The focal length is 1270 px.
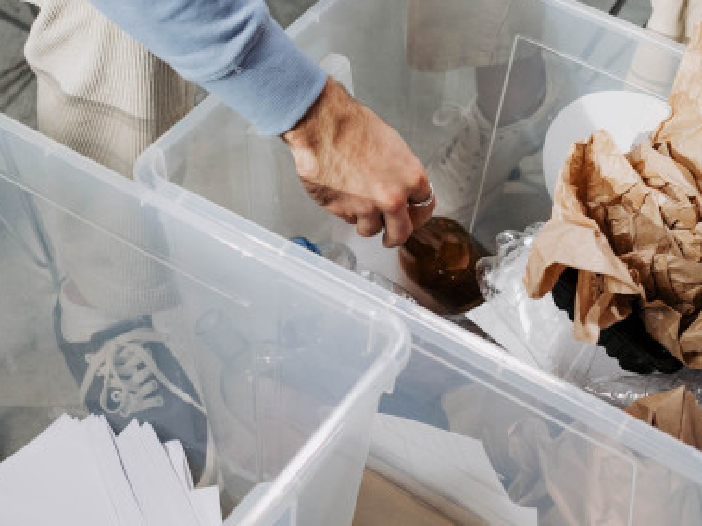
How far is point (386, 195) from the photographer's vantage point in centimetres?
89

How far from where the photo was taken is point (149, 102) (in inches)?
42.5

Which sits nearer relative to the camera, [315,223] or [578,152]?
[578,152]

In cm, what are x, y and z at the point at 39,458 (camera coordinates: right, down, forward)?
(-27, 17, 113)

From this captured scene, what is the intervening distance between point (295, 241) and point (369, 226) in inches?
2.2

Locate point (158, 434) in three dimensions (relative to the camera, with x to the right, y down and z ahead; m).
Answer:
(-0.16, 0.15, 1.11)

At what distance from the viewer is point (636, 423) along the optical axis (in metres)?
0.79

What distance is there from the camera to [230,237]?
89cm

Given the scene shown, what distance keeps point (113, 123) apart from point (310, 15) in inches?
7.8

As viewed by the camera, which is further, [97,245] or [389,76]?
[389,76]

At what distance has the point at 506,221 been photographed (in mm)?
1247

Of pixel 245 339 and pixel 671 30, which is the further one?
pixel 671 30

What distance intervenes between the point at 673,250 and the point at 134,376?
1.51 feet

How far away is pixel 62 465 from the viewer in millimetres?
1117

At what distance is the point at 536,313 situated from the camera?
1.04 metres

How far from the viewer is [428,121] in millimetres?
1270

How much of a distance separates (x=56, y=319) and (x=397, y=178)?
0.37 metres

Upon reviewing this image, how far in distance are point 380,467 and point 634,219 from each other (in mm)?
273

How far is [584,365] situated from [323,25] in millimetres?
359

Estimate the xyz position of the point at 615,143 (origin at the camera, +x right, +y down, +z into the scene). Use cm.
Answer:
(22, -10, 105)

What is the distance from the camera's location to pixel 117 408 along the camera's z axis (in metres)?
1.12
